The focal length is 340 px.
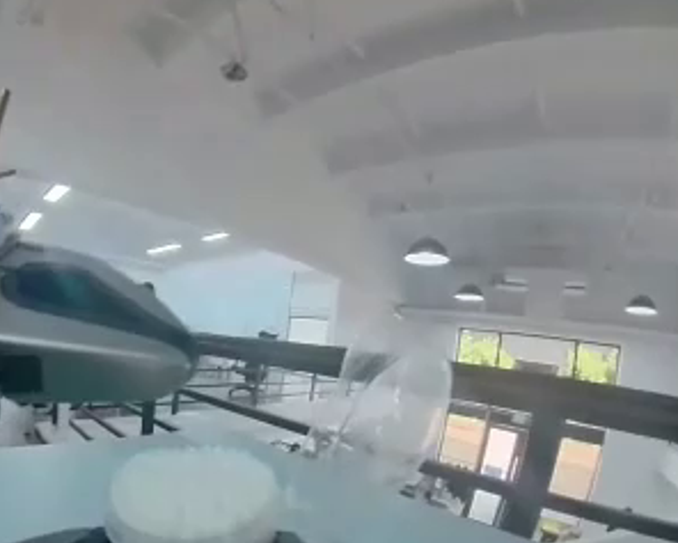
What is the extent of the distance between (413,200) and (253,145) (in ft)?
8.340

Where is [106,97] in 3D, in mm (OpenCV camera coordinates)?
(-1902, -1719, 2637)

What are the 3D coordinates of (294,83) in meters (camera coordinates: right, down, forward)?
(-0.360, -2.028, 3.752)

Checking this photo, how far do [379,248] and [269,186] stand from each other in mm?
2604

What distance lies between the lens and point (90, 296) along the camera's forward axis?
0.137 meters

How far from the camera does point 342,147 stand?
486.6 centimetres

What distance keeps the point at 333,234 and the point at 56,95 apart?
406.0 centimetres

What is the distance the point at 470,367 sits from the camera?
2.467 ft

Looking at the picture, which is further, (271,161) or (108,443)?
(271,161)

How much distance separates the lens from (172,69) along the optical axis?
3.096 meters

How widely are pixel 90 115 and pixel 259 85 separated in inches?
73.05

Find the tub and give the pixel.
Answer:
[408,402]

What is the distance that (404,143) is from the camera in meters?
4.608

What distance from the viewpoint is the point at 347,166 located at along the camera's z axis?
5.063m

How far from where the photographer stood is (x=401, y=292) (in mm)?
7111

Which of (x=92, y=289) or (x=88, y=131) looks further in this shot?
(x=88, y=131)

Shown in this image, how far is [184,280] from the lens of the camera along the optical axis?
204.22 inches

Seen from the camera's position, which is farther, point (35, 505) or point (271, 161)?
point (271, 161)
